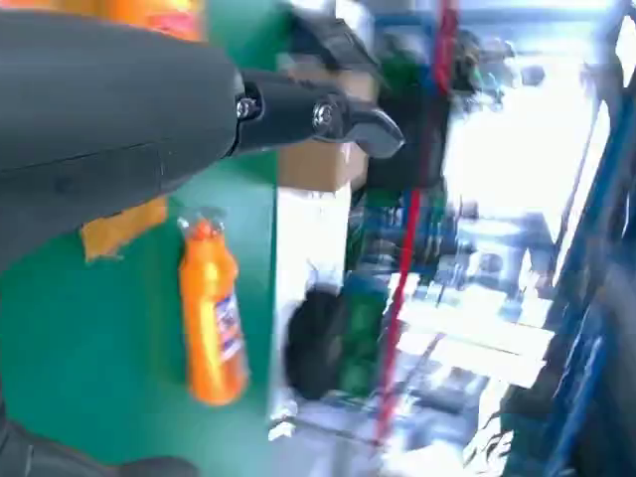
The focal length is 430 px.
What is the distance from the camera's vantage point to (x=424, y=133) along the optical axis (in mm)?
1761

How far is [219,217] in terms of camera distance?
1.878 feet

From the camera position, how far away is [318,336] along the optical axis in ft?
3.085

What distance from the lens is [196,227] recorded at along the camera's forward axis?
515 mm

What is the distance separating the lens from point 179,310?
517 mm

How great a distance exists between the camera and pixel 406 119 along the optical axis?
1762 millimetres

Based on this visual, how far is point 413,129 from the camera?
1.765 meters
